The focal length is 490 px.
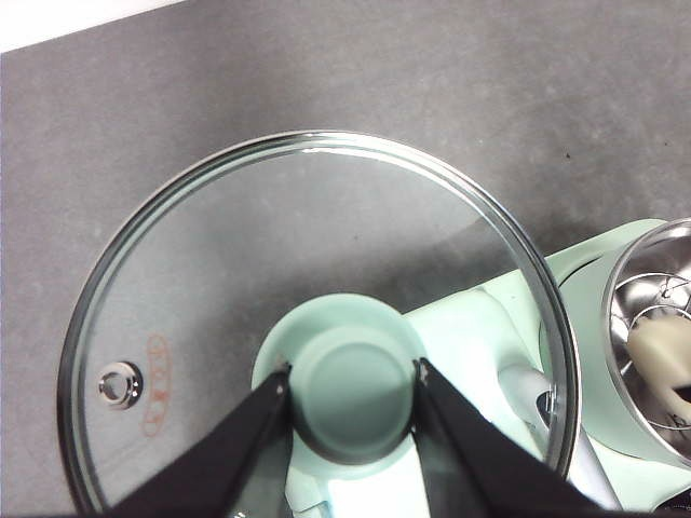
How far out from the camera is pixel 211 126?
457 mm

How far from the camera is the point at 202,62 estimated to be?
473mm

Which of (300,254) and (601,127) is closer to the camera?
(300,254)

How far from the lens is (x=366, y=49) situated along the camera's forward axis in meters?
0.491

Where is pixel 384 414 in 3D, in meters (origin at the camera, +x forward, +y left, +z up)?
(0.105, -0.007, -0.033)

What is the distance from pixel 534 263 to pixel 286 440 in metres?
0.101

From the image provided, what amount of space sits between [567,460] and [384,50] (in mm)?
437

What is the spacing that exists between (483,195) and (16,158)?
43.9cm

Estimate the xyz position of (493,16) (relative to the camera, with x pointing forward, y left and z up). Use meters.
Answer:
(0.511, -0.145, 0.252)

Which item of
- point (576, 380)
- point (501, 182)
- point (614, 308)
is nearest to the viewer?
point (576, 380)

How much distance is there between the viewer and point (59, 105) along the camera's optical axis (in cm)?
45.1

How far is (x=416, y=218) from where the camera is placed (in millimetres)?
445

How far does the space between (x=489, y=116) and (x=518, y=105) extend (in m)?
0.033

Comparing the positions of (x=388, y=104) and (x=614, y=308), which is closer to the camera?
(x=614, y=308)

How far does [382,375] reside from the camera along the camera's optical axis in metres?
0.108

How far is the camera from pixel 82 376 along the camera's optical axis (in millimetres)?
144

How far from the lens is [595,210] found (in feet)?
1.517
